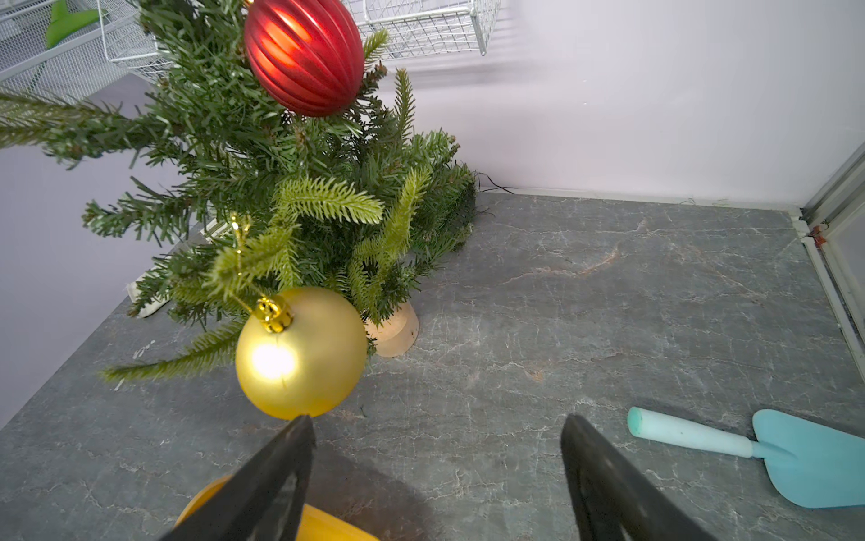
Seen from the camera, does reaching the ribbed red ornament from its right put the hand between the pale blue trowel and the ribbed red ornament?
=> yes
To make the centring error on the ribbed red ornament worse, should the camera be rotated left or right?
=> right
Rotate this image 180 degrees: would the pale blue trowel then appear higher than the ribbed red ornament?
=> yes
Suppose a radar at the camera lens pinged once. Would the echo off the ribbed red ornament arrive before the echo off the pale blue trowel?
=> yes
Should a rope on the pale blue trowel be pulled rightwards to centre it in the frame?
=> no
